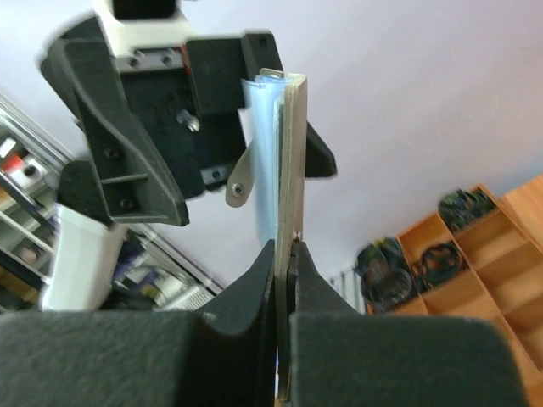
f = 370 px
In this image, is the spot at column 512, row 113 over 1000 mm away from the camera? True or false?
Answer:
False
Need depth of the spot at column 224, row 123 from the camera. Answer in millimeters. A rough figure will do. Just the number.
Answer:
257
Which sits in front relative to the camera, the spot at column 411, row 106 or the spot at column 86, row 278?
Answer:
spot at column 86, row 278
how far between the spot at column 224, row 123 and the spot at column 512, row 113
Answer in millimeters. A rough figure will do. Just the number.
Answer:
538
What's the spatial distance between the spot at column 411, row 106 and the spot at column 182, row 268 in millimeters? A rough figure will do. Just the number.
Answer:
573
